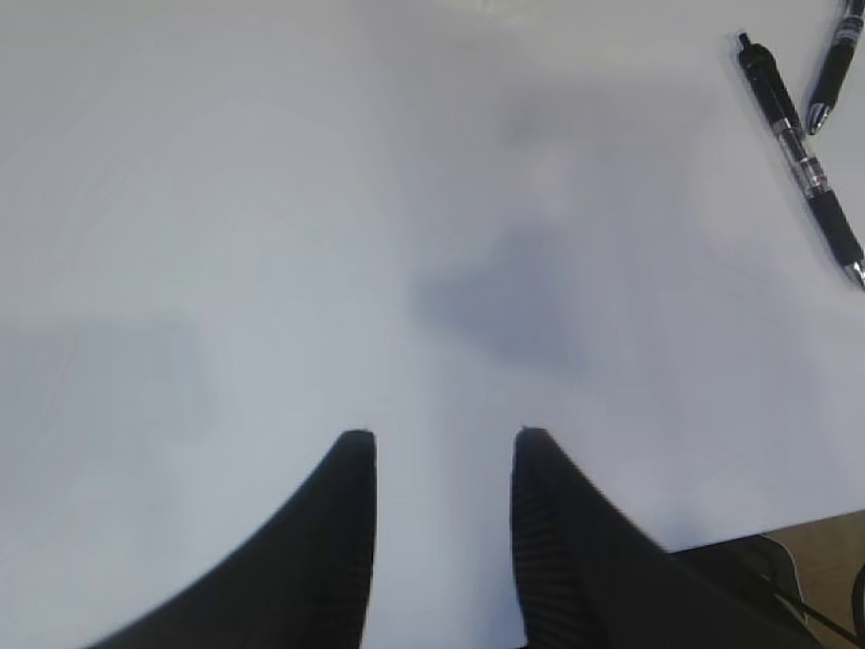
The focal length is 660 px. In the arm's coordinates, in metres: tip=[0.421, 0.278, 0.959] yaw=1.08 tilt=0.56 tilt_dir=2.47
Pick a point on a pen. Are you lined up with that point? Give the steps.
Pen: pixel (754, 60)
Spot straight below the gripper: (393, 445)
Error right in the picture ≈ 0.185 m
Error up in the picture ≈ 0.200 m
Picture right, in the arm's axes = (cos(yaw), sin(yaw)) = (cos(1.08), sin(1.08)) = (0.471, 0.882)
Picture up, in the arm's axes = (-sin(yaw), cos(yaw)) = (-0.882, 0.471)
Move = error right × picture right + error up × picture up = 0.185 × (0.471, 0.882) + 0.200 × (-0.882, 0.471) = (-0.089, 0.257) m
New position = tip + move = (0.421, 0.278) + (-0.089, 0.257) = (0.332, 0.535) m
Length of the move = √((-0.089)² + 0.257²) = 0.272 m
Lined up (within 0.02 m)? 0.272 ≥ 0.02, so no
